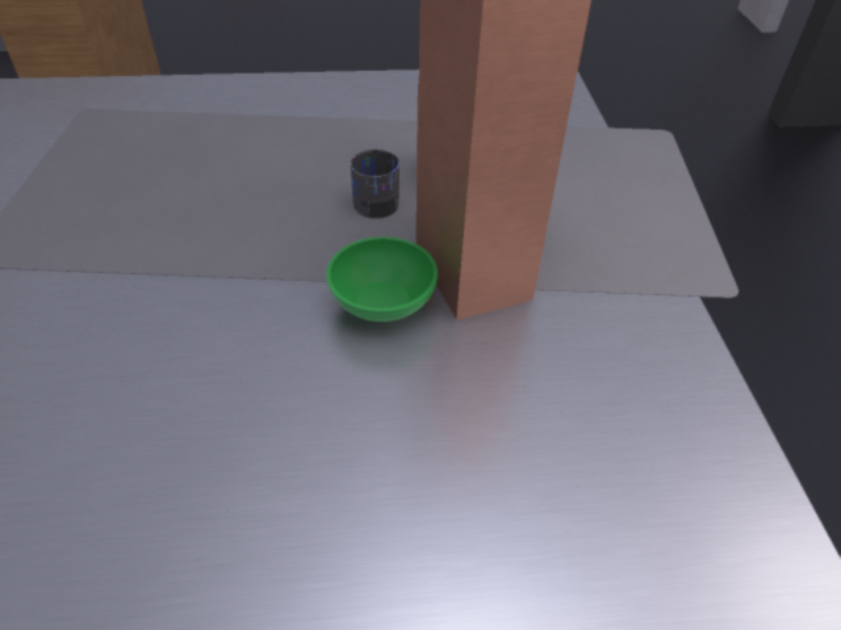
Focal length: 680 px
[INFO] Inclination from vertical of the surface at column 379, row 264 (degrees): 42 degrees
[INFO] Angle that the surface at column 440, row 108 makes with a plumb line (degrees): 0 degrees
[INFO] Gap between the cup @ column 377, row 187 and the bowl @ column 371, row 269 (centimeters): 7cm
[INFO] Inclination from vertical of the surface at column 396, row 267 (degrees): 43 degrees
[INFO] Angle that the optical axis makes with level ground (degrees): 46 degrees
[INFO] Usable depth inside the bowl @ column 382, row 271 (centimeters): 3cm
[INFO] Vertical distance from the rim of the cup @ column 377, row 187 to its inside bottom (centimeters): 4cm
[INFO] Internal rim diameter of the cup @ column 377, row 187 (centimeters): 4cm
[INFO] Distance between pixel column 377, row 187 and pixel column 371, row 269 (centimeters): 9cm
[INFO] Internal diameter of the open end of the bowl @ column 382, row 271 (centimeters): 8cm
